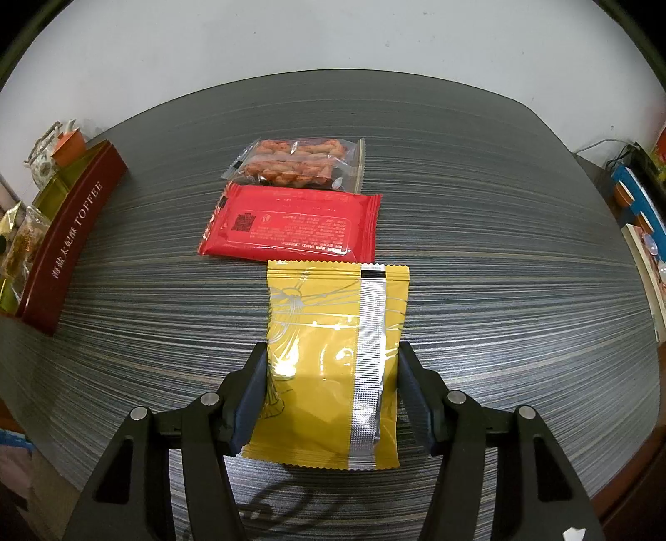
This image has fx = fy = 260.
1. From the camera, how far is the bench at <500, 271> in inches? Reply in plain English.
From the viewpoint of this photo, the bench at <500, 271> is 6.8 inches away.
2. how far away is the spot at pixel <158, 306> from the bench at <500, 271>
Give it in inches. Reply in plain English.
Straight-line distance, the bench at <500, 271> to the spot at pixel <158, 306>: 10.4 inches.
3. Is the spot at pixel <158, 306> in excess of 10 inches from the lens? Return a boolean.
false
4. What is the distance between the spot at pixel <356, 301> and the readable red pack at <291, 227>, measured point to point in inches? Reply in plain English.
The segment joining the spot at pixel <356, 301> and the readable red pack at <291, 227> has a length of 3.0 inches.
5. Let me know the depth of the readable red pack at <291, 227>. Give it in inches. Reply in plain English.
From the viewpoint of this photo, the readable red pack at <291, 227> is 6.4 inches away.
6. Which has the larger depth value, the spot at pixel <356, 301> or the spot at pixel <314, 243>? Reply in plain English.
Of the spot at pixel <356, 301> and the spot at pixel <314, 243>, the one farther from the camera is the spot at pixel <314, 243>.
